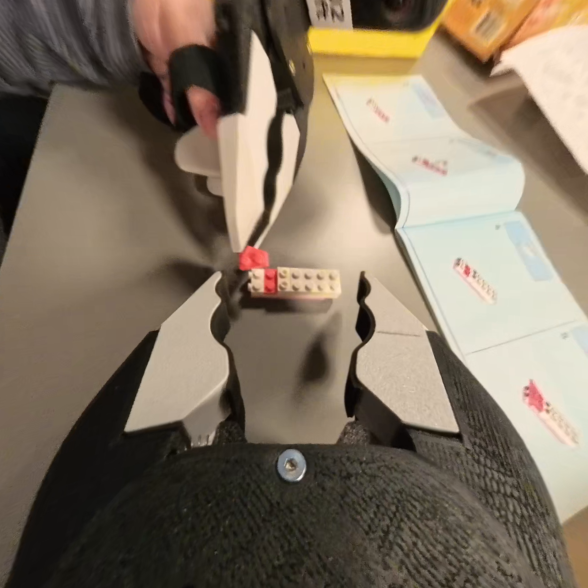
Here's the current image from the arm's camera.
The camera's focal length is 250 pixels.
If I drew a straight line from the grey table @ (95, 223) to the open light-blue booklet @ (477, 254), how long would it be? Tell me briefly. approx 27.9 centimetres
Identify whichever of the long white brick assembly @ (296, 281) and the open light-blue booklet @ (477, 254) lies farther from the camera. Tell me briefly. The more distant is the open light-blue booklet.
What's the length of the vector from the long white brick assembly @ (296, 281) to the yellow box @ (366, 41)? Tell me briefly. Looks like 30.1 centimetres.
Depth-wise, pixel (71, 575) or the grey table @ (95, 223): which comes first? Tell me briefly. Pixel (71, 575) is closer.
The yellow box @ (366, 41) is how far from the camera? Tell me briefly. Its depth is about 26.6 centimetres.
Is pixel (551, 321) nearer the camera than the red brick @ (254, 258), or is it the reverse? Tell me briefly. The red brick @ (254, 258).
If you measured from the camera, would pixel (543, 420) or pixel (40, 336) be closer? Tell me briefly. I'd say pixel (40, 336).
